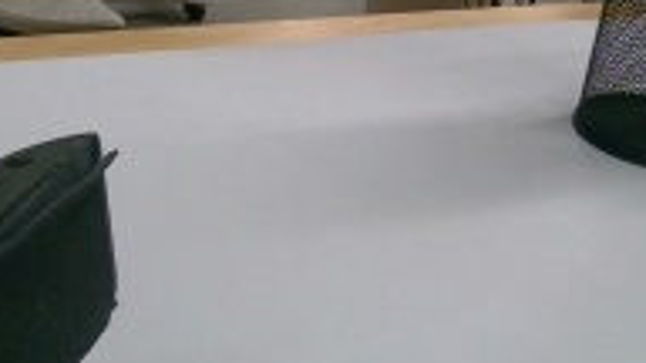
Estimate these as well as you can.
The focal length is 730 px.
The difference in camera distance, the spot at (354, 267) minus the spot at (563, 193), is -58 millimetres.
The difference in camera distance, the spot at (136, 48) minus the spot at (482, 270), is 218 millimetres.
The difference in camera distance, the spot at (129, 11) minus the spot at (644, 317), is 1904 millimetres.
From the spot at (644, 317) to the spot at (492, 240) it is 65 millimetres.
